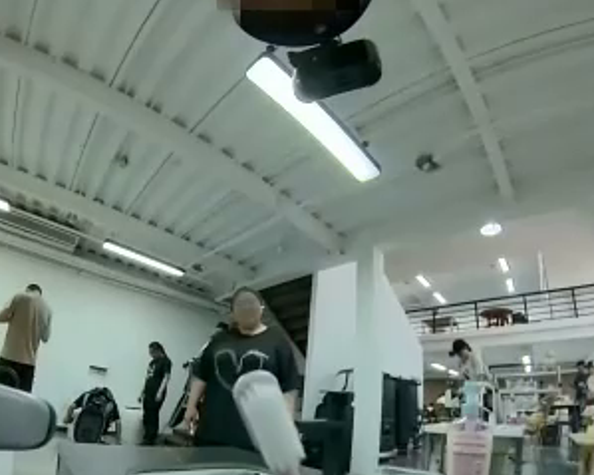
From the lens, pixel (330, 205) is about 3056 mm away.
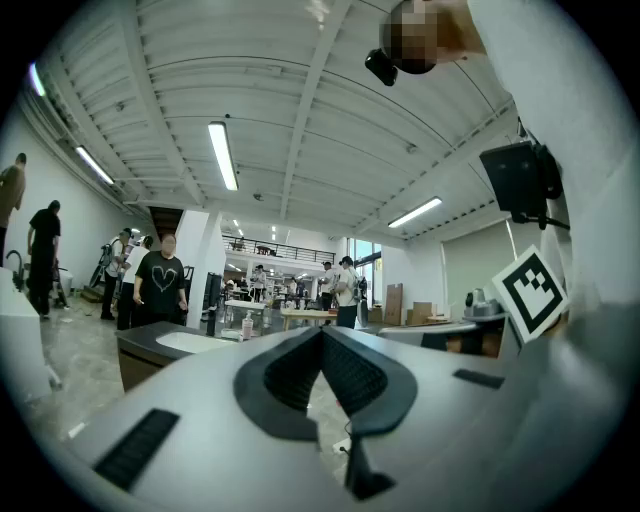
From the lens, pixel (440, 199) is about 1753 mm away.
